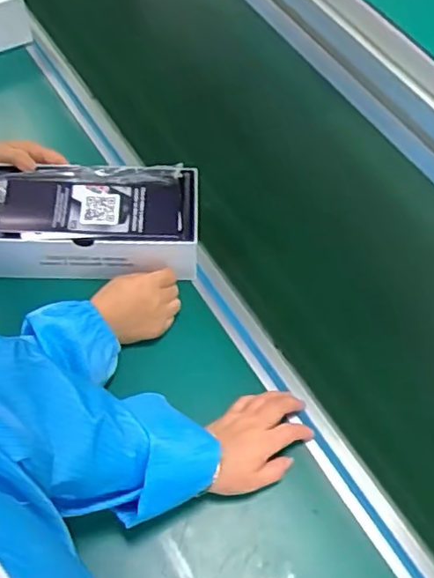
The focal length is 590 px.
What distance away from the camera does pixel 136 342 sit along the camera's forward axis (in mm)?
674

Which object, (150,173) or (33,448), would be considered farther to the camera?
(150,173)

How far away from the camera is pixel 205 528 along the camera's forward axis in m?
0.576

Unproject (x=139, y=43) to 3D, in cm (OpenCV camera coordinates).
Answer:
(-17.0, -53.9, 134.4)

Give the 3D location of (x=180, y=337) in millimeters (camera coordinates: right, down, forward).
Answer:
(-43, 56, 689)

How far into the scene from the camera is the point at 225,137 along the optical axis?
1.299 metres

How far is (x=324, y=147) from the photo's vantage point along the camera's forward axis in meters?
1.064

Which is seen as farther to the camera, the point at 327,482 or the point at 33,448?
the point at 327,482

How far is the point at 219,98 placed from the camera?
1263 mm

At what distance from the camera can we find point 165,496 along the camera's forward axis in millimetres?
528

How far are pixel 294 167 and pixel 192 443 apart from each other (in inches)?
29.67

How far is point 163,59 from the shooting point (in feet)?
4.309

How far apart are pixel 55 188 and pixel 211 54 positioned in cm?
64.3

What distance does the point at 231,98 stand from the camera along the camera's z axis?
1.249 metres

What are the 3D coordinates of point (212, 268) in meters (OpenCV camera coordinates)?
(-0.005, -0.025, 0.744)

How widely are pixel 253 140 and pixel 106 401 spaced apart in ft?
2.821

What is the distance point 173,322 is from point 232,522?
23.2cm

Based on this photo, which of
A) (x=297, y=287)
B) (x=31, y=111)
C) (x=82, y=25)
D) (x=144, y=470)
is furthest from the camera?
(x=82, y=25)

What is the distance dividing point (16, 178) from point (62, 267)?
0.115m

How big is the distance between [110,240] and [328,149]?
0.533m

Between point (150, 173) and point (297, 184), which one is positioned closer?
point (150, 173)

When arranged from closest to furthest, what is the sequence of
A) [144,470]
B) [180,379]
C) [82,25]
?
1. [144,470]
2. [180,379]
3. [82,25]

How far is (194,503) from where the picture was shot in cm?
58.4
